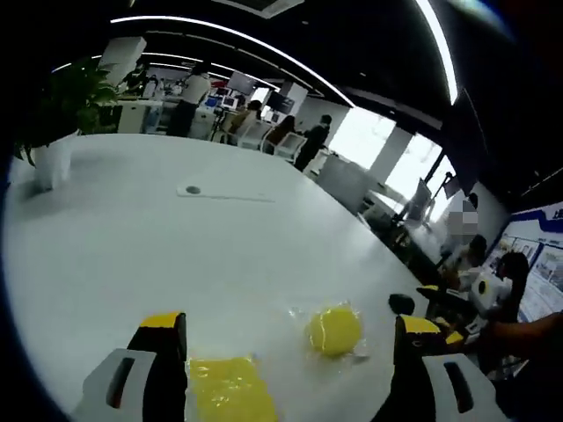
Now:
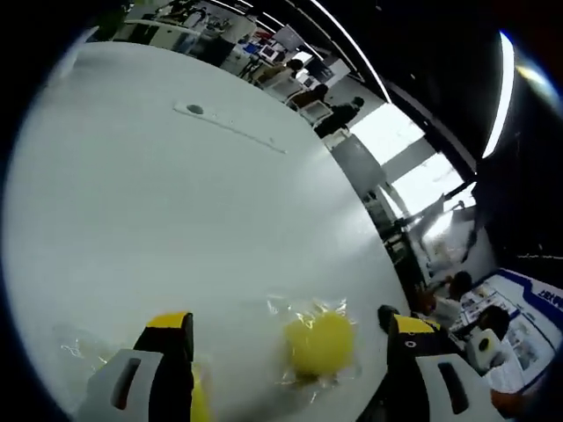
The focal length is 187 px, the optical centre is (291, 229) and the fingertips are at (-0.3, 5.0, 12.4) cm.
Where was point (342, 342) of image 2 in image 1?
[351, 328]
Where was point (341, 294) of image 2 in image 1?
[350, 293]
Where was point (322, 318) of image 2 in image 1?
[328, 314]
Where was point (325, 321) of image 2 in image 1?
[331, 315]
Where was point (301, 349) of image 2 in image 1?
[318, 339]
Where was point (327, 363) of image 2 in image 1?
[342, 345]
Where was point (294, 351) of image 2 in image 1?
[312, 341]
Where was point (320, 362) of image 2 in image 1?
[337, 345]
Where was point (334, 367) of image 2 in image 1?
[349, 346]
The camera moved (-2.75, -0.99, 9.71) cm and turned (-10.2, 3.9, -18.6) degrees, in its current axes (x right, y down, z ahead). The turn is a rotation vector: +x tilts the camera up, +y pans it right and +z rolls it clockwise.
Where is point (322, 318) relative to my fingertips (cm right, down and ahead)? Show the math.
In image 1: (328, 314)
Lens distortion: small
Corrected for the turn = (328, 314) rotated by (10.2, -3.9, 18.6) degrees = (291, 281)
Shift in y = 281 - 318 = -37 px
Pixels from centre = 281 - 229 = 52 px
Depth = (focal length * move down - pixels from centre * move ahead) / shift = (187 * (-0.99) - 52 * 9.71) / (-37) = (-185.13 - 504.92) / (-37) = -690.05 / (-37) = 18.6 cm
Right of the camera: about 3.4 cm
Down from the camera: about 9.8 cm
Offset = (right, down, depth) - fingertips = (3.4, 9.8, 18.6) - (-0.3, 5.0, 12.4) = (3.7, 4.8, 6.2) cm
Would closing now pinch that exact spot? no
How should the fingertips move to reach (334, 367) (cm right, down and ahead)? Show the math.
In image 1: (349, 346)
Lens distortion: too large to triangulate
Depth by eye: about 15.0 cm
Right of the camera: about 4.5 cm
Down from the camera: about 14.2 cm
Offset = (right, down, depth) - fingertips = (4.5, 14.2, 15.0) - (-0.3, 5.0, 12.4) = (4.8, 9.2, 2.6) cm
Would closing now pinch that exact spot? no
